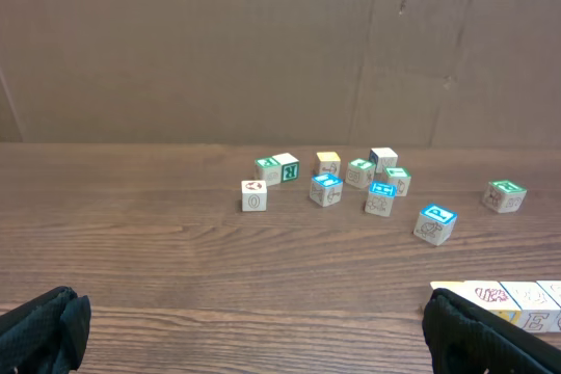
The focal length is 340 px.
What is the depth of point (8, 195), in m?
0.470
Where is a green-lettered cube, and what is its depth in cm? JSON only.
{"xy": [505, 193], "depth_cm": 41.3}
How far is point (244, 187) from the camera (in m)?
0.426
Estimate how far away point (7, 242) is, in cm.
38.1
